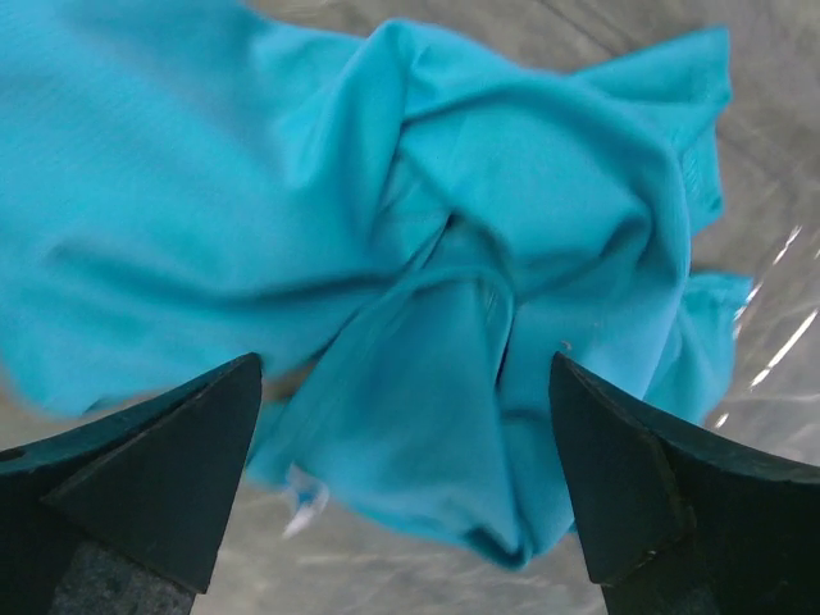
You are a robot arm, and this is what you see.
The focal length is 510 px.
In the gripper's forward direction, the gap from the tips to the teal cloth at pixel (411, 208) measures 3.7 cm.
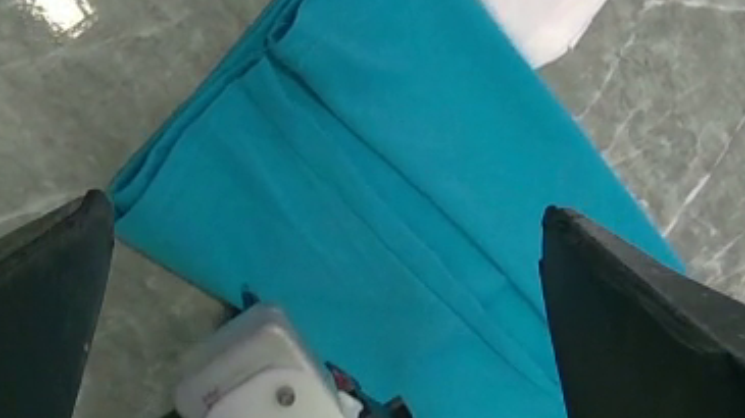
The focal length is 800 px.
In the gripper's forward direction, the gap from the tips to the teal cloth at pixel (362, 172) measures 17.5 cm.
